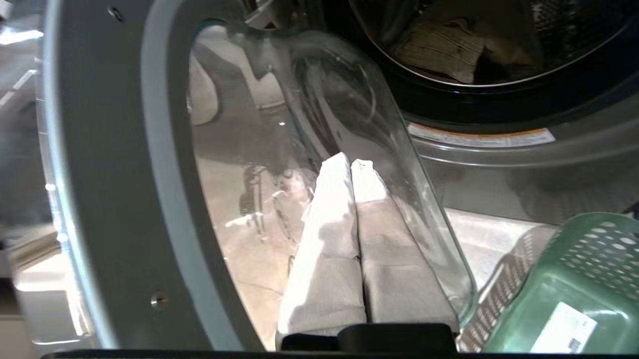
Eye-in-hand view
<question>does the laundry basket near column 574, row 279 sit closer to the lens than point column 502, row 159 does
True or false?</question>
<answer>false</answer>
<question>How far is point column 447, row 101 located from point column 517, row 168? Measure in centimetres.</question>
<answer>I get 17.2 cm.</answer>
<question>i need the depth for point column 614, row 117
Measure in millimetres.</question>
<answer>It's about 426 mm away.</answer>
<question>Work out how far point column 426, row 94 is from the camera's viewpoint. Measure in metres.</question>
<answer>Looks like 0.588 m.</answer>
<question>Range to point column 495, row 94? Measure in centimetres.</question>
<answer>The depth is 54.5 cm.</answer>
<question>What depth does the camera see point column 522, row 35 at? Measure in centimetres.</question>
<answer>I'd say 58.9 cm.</answer>
